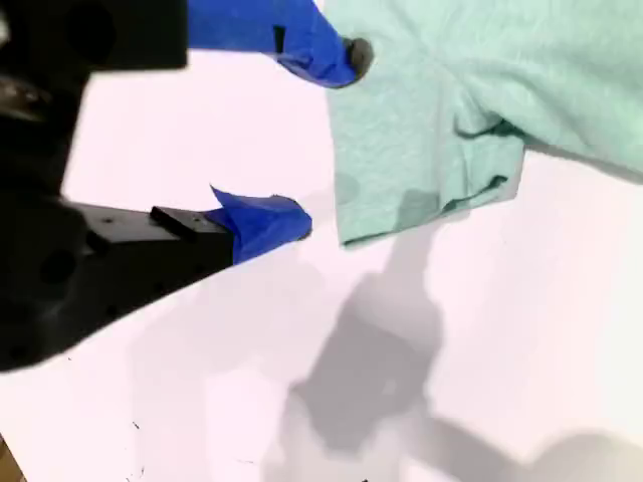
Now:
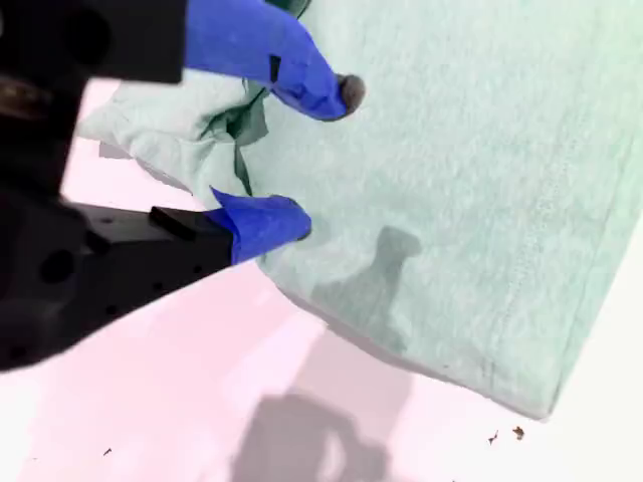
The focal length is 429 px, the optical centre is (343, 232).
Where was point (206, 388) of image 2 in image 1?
[563, 455]
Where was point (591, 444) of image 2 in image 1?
out of view
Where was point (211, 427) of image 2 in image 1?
out of view
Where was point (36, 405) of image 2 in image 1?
[256, 403]
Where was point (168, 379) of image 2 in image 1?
[474, 420]
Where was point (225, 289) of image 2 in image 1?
[573, 296]
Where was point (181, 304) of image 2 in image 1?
[475, 307]
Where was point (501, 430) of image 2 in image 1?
out of view
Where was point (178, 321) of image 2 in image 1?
[475, 333]
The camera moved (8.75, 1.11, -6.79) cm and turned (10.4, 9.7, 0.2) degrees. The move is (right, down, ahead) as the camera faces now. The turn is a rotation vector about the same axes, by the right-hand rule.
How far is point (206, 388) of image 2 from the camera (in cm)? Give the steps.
Match in image 1: (563, 455)
Lens distortion: too large to triangulate
Depth by eye: about 16.8 cm
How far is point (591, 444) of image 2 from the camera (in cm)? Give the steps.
Match in image 1: out of view, so can't triangulate
Depth by eye: about 10.8 cm
